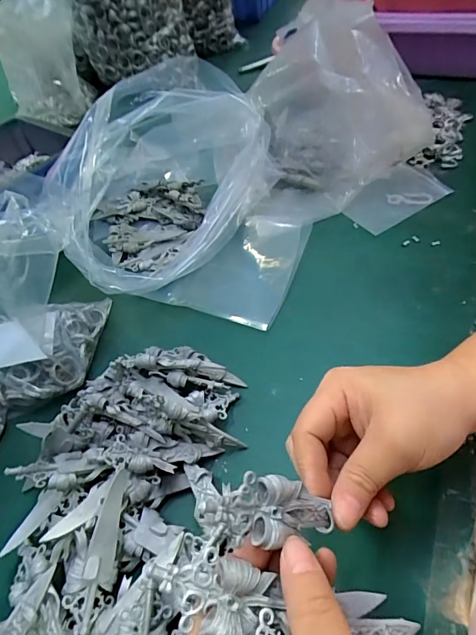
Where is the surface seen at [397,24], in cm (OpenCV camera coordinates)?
(23.8, -43.6, 61.2)

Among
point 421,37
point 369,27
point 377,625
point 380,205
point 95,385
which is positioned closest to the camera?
point 377,625

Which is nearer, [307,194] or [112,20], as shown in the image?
[307,194]

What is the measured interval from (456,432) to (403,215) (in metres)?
0.322

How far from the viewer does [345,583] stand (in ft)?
0.843

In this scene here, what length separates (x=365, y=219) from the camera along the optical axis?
47.6cm

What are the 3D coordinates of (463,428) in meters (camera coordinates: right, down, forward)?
(0.120, 0.059, 0.218)

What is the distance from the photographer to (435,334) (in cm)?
36.9

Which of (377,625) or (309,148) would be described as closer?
(377,625)

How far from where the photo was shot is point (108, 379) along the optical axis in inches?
14.12

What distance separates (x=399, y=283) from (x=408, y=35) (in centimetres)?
44.3

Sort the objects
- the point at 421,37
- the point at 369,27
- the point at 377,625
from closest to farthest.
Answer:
the point at 377,625 < the point at 369,27 < the point at 421,37

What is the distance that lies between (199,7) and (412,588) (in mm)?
976

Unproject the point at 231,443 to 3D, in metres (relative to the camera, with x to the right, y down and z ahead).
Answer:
(-0.005, 0.097, 0.316)

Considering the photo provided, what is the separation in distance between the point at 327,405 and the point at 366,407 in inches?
0.82

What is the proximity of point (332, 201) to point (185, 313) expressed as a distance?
228 mm

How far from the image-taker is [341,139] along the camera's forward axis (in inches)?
20.19

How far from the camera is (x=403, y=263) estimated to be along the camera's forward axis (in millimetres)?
430

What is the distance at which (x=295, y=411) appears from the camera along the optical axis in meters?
0.339

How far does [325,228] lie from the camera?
1.565ft

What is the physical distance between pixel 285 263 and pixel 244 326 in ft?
0.271

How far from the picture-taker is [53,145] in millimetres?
626

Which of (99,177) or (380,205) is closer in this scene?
(99,177)
